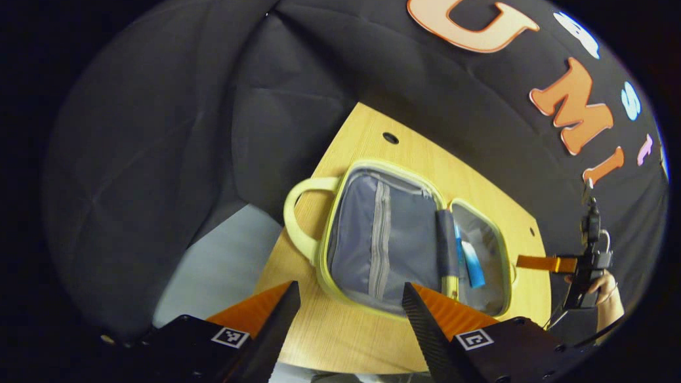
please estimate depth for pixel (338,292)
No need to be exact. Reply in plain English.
The depth is 237 mm.
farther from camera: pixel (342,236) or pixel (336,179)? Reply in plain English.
Pixel (336,179) is more distant.
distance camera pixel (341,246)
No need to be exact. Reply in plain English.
The depth is 307 mm.
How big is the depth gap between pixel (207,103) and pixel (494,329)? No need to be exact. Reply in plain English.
Something like 415 mm.
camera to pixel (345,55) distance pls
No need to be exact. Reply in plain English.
About 516 mm from the camera.
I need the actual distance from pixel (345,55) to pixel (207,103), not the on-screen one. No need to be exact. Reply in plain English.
About 438 mm apart.
